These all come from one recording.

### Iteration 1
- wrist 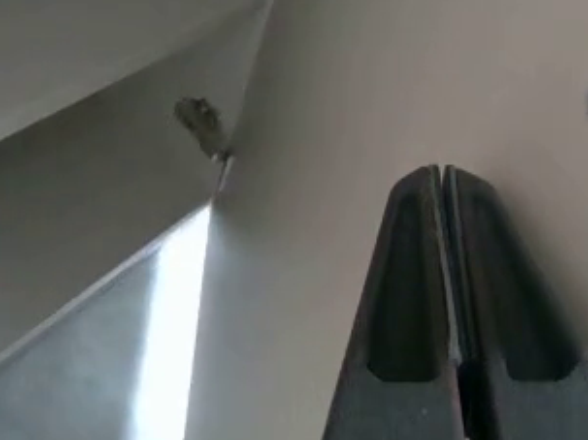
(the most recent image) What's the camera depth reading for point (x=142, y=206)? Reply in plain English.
27.1 in from the camera.
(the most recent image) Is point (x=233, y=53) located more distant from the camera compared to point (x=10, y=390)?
no

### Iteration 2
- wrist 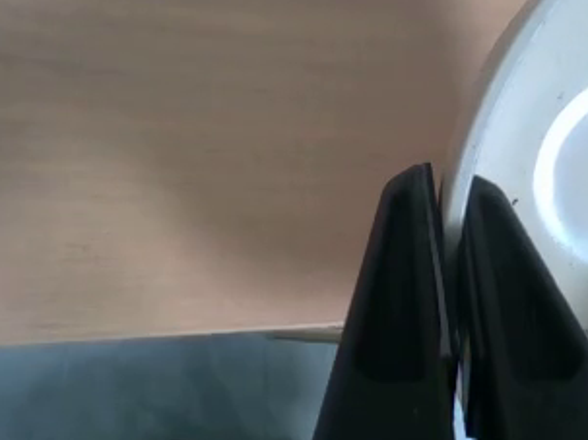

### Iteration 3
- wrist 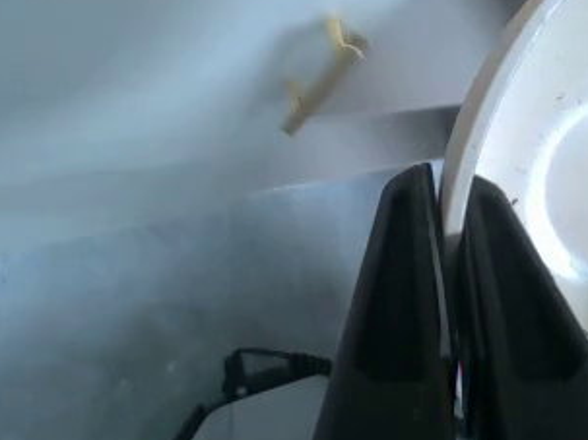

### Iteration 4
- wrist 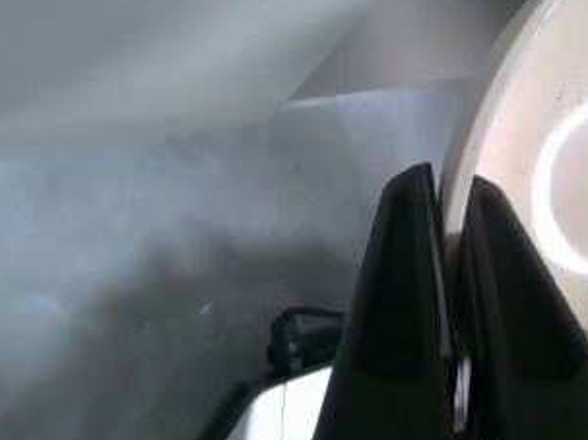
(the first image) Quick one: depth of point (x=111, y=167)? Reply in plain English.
Point (x=111, y=167) sits about 27.5 in away.
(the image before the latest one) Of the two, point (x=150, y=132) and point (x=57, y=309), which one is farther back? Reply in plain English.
I think point (x=57, y=309).
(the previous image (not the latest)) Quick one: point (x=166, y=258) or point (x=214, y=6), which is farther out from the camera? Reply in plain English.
I'd go with point (x=166, y=258).
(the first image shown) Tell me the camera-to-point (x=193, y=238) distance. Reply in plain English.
I'd say 31.5 in.
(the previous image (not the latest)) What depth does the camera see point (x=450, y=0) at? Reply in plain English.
Point (x=450, y=0) sits about 13.1 in away.
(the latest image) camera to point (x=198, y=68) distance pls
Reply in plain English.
I'd estimate 16.6 in.
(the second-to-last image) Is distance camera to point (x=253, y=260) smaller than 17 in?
no
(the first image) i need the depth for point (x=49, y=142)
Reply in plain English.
Approximately 27.3 in.
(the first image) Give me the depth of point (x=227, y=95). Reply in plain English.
Somewhere near 23.3 in.
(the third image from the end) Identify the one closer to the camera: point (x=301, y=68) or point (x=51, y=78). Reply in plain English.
Point (x=51, y=78) is nearer.
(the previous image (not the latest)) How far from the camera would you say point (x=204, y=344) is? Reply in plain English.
That's 37.9 in.
